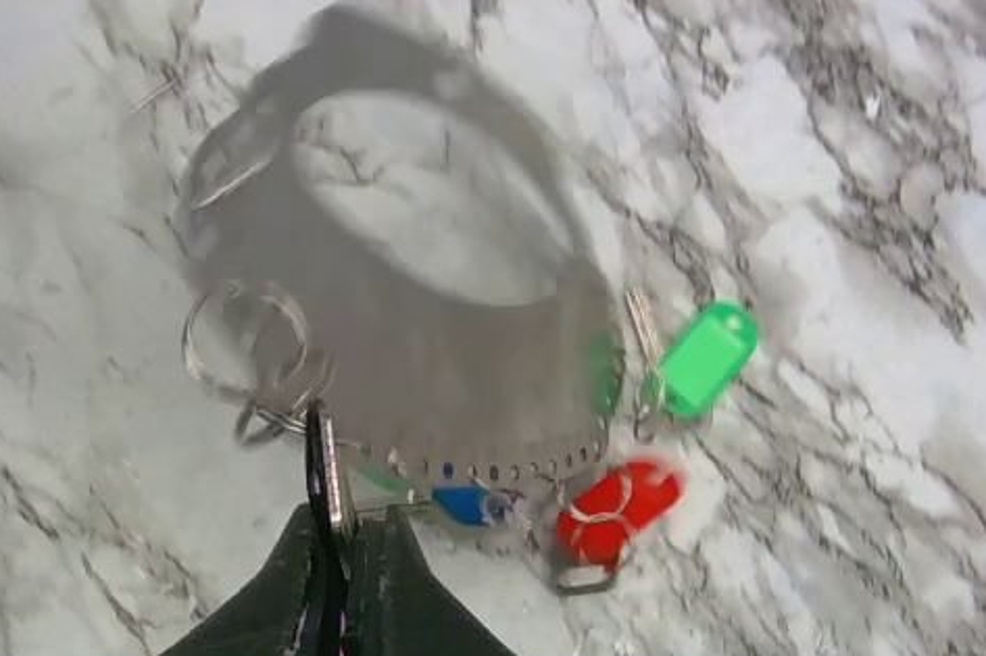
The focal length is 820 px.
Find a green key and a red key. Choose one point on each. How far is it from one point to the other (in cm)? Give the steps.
Green key: pixel (716, 344), depth ≈ 27.2 cm
Red key: pixel (595, 527), depth ≈ 26.5 cm
Gap in the image plane ≈ 7.4 cm
Depth gap = 27.2 - 26.5 = 0.7 cm
Total distance = √(gap in the image plane² + depth gap²) = √(7.4² + 0.7²) = 7.4 cm
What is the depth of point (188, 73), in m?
0.291
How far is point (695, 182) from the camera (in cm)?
29.0
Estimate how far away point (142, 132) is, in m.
0.288
